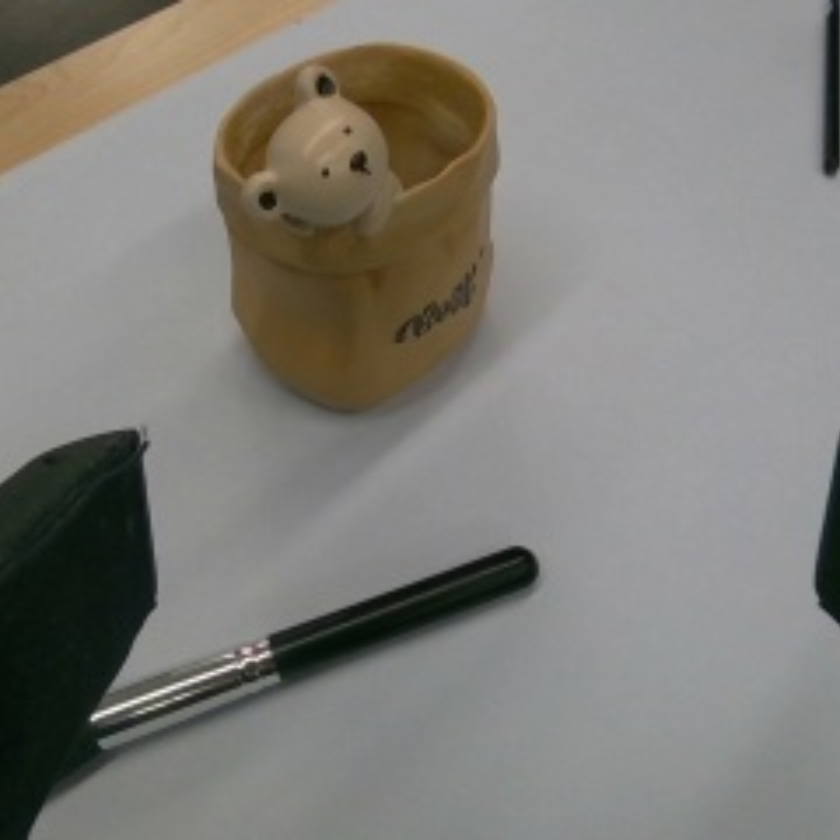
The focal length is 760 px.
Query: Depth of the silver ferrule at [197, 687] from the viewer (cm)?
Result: 19.4 cm
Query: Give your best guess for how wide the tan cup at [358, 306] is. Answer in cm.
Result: 7.2 cm
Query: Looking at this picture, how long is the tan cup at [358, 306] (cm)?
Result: 10.5 cm
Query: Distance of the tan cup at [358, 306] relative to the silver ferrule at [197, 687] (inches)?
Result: 4.2 in
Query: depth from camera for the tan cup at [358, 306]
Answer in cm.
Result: 20.4 cm
